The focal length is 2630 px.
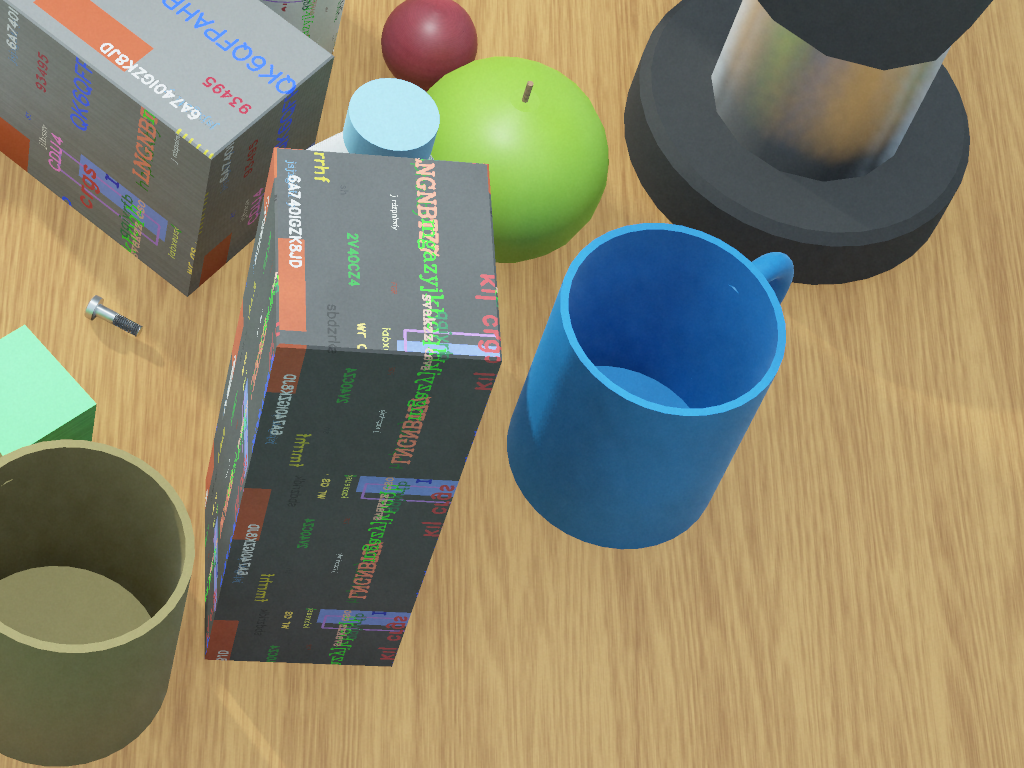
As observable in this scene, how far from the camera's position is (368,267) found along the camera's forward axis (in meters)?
0.787

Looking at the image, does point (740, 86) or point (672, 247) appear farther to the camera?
point (740, 86)

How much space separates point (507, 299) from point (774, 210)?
11.3 centimetres

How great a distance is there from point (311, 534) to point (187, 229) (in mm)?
171

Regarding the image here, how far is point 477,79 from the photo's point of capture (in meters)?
1.009

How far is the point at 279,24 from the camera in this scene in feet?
3.218

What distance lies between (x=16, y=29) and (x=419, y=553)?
259 millimetres

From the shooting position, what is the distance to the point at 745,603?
98.9 cm

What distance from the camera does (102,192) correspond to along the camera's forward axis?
1.003 m

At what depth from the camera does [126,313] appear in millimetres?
1004

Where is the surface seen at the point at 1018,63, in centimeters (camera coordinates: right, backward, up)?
(22.6, -117.1, 14.3)

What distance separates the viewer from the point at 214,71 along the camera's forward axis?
37.89 inches

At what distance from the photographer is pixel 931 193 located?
1.072 m

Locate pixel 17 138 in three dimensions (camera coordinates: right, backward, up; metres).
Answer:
(-0.192, -1.018, 0.095)

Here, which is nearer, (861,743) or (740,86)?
(861,743)

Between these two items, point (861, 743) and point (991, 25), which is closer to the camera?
point (861, 743)

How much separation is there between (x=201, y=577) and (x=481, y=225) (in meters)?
0.213
